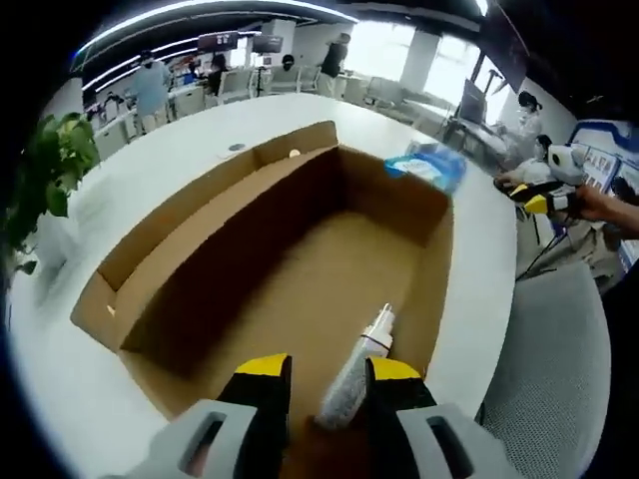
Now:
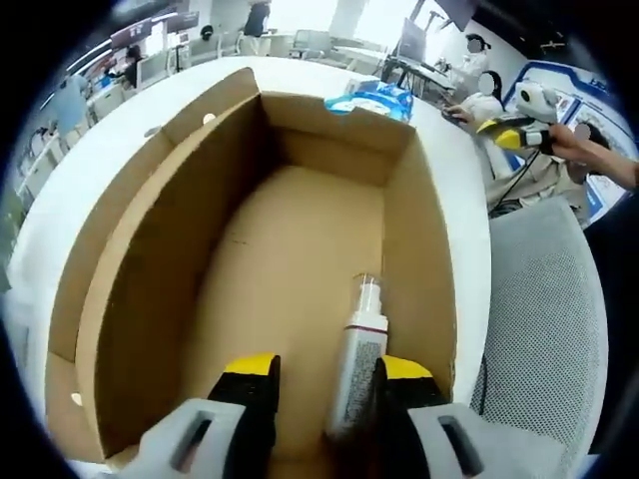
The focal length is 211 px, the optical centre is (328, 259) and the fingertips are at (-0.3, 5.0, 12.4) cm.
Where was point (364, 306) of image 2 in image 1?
[378, 325]
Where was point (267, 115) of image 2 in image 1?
[340, 162]
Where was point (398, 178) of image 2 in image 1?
[433, 240]
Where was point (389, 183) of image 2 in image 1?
[427, 243]
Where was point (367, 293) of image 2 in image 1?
[384, 317]
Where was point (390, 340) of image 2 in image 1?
[390, 355]
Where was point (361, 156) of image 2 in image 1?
[408, 213]
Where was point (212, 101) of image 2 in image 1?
[298, 140]
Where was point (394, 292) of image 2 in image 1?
[404, 322]
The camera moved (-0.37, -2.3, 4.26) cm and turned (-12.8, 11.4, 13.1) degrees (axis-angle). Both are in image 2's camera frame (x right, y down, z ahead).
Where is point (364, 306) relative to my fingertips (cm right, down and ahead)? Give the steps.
Match in image 1: (378, 325)
Lens distortion: small
Without the rotation = (378, 325) rotated by (12.8, -11.4, -13.1) degrees = (342, 268)
Parallax in y = 268 - 306 = -38 px
Pixels from centre = 268 - 259 = 9 px
Depth = (focal length * move down - pixels from centre * move ahead) / parallax = (211 * (-2.3) - 9 * 4.26) / (-38) = (-485.3 - 38.34) / (-38) = -523.64 / (-38) = 13.8 cm
Right of the camera = (x - centre x) * depth / focal length = (364 - 328) * 13.8 / 211 = 2.4 cm
Down from the camera = (y - centre y) * depth / focal length = (306 - 259) * 13.8 / 211 = 3.1 cm
From the fingertips = (right, down, depth) - fingertips = (2.4, 3.1, 13.8) - (-0.3, 5.0, 12.4) = (2.7, -1.9, 1.4) cm
Between the fingers? no
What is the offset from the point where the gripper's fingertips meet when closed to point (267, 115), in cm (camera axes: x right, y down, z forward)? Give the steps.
Match in image 1: (340, 162)
Lens distortion: too large to triangulate
Depth: about 16.1 cm
Right of the camera: about -5.9 cm
Down from the camera: about -13.9 cm
From the fingertips = (right, down, depth) - fingertips = (-5.9, -13.9, 16.1) - (-0.3, 5.0, 12.4) = (-5.6, -18.9, 3.7) cm
Between the fingers? no
